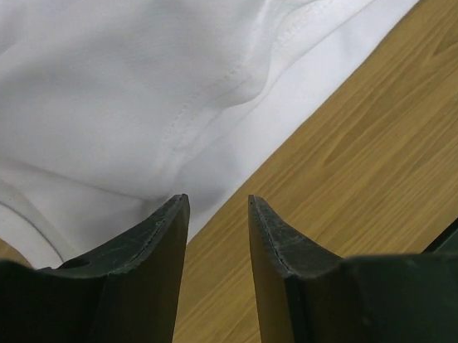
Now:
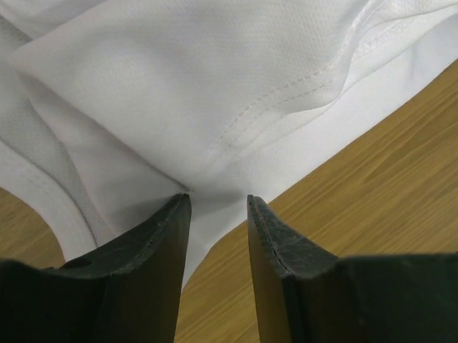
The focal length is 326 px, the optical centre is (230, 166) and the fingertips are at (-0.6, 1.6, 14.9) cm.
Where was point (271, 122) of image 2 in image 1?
[208, 120]
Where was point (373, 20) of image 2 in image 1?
[285, 8]
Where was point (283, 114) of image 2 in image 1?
[217, 112]
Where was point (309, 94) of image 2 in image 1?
[233, 91]
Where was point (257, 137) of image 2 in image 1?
[200, 138]
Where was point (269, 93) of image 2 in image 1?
[196, 95]
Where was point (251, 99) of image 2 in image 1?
[181, 103]
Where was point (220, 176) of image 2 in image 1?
[176, 180]
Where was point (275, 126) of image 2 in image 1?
[214, 124]
